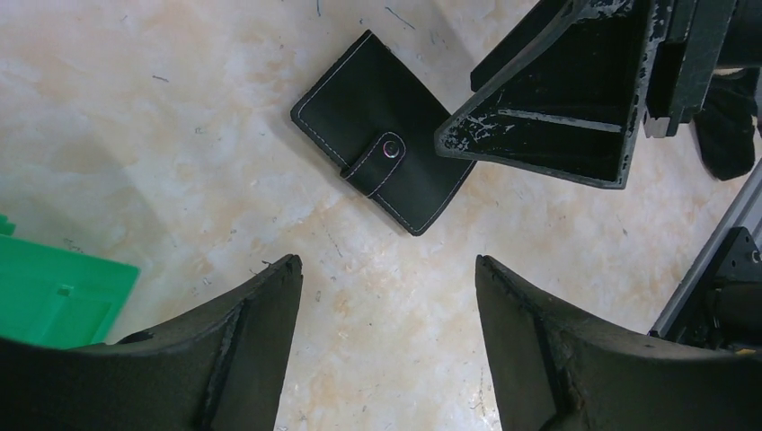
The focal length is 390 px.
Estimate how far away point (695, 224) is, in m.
0.387
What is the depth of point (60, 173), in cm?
17.4
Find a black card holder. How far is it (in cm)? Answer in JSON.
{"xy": [368, 114], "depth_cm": 21.9}
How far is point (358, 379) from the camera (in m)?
0.225
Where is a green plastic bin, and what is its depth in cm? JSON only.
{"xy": [65, 287], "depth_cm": 13.3}
